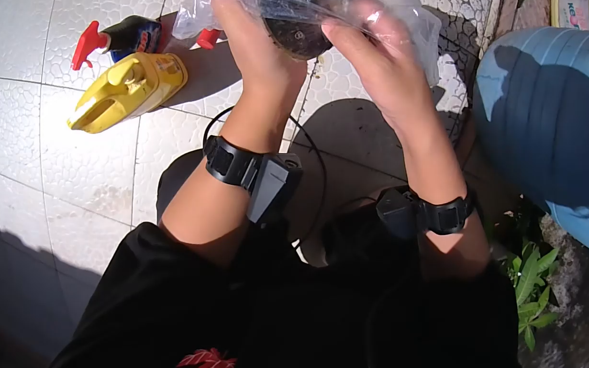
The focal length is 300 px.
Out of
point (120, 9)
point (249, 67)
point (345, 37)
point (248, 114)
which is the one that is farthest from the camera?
point (120, 9)

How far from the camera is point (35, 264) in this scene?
0.865 m

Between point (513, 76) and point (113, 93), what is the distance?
2.358 feet

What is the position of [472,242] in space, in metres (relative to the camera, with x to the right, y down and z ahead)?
(0.194, 0.059, 0.272)

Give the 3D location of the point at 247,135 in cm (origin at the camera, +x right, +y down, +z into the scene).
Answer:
(-4.1, -4.4, 25.9)

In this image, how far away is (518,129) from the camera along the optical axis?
0.408 meters

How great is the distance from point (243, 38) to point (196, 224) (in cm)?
18.7

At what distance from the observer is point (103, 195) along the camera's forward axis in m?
0.769

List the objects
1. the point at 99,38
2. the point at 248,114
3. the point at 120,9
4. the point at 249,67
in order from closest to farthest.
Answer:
1. the point at 249,67
2. the point at 248,114
3. the point at 99,38
4. the point at 120,9

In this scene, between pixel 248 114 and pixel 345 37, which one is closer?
pixel 345 37

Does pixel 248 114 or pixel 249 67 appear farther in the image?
pixel 248 114

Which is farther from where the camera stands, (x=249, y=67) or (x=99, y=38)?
(x=99, y=38)

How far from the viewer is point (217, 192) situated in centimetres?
28.6

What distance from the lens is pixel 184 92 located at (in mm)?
643

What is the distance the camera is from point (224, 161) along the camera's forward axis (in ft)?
0.859

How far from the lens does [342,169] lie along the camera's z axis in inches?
29.52

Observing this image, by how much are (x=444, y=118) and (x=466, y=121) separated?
70 millimetres

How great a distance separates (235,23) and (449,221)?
259 millimetres

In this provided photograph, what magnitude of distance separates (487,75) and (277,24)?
0.534 metres

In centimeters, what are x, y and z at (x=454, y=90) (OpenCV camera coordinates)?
(42.4, -24.8, 66.5)

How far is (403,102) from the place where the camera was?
8.17 inches

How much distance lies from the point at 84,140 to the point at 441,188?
0.897 meters

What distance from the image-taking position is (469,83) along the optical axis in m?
0.653
